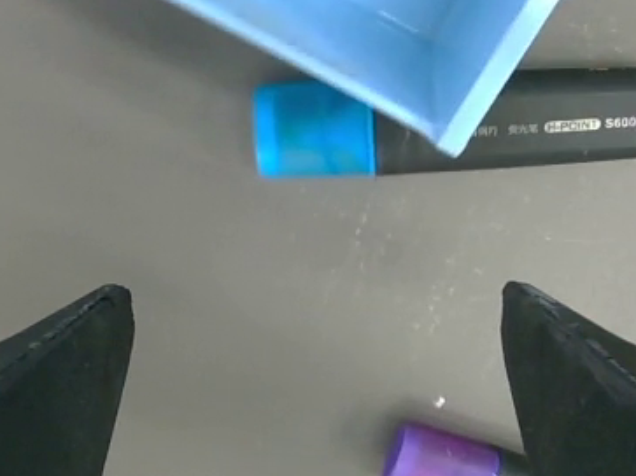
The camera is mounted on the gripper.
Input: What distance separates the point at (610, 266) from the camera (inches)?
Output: About 8.0 inches
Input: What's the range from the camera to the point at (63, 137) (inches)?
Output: About 8.1 inches
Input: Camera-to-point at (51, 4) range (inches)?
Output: About 7.5 inches
